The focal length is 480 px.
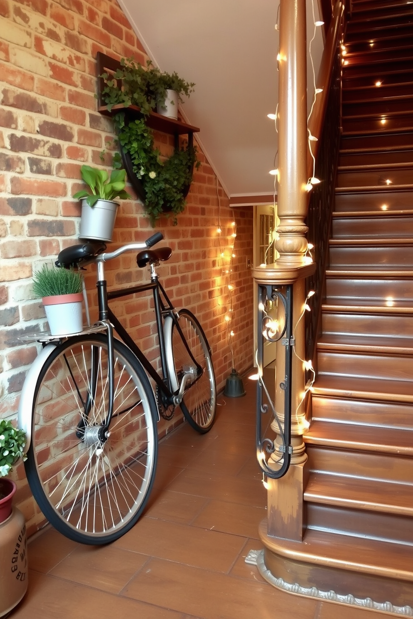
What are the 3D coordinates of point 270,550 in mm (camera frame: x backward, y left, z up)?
(-1710, -227, -860)

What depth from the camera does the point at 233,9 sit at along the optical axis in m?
2.40

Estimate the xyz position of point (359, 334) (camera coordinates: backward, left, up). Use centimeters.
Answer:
(-224, -71, -12)

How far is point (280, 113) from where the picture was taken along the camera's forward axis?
1.57 metres

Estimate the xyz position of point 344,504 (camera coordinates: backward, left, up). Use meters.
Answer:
(-1.67, -0.48, -0.68)

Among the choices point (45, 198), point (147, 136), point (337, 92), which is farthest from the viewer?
point (337, 92)

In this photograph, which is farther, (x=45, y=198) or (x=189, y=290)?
(x=189, y=290)

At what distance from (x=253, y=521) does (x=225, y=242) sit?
2330 mm

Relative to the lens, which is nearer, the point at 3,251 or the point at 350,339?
the point at 3,251

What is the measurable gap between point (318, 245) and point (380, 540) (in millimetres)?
1262

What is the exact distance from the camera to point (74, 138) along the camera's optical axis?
2098 mm

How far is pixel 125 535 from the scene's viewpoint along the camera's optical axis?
1990 mm

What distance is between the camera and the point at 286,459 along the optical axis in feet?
5.18

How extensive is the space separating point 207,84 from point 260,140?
560 millimetres

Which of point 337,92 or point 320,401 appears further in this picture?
point 337,92

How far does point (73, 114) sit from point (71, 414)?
1318 mm

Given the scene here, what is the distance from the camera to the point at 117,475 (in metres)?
2.47

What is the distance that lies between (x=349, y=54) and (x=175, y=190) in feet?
7.27

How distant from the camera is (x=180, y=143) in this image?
302 centimetres

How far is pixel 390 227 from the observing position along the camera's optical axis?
263cm

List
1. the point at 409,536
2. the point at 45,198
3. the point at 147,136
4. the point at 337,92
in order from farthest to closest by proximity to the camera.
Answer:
the point at 337,92
the point at 147,136
the point at 45,198
the point at 409,536

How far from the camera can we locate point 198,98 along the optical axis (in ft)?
9.79

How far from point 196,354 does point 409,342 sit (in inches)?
62.1
